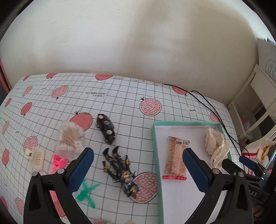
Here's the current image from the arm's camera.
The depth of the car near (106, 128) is 8.4 in.
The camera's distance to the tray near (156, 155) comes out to 8.0 in.
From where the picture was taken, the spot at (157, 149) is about 7.9 in away.
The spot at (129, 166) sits 8.0 in from the camera.
